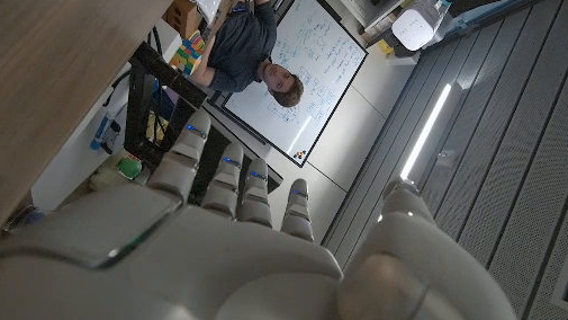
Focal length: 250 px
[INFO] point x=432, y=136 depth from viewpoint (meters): 1.820
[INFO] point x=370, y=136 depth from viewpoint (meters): 2.563
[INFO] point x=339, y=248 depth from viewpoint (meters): 2.171
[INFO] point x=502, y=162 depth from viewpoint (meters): 1.335
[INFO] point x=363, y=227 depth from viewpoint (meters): 2.042
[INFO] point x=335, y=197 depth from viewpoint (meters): 2.479
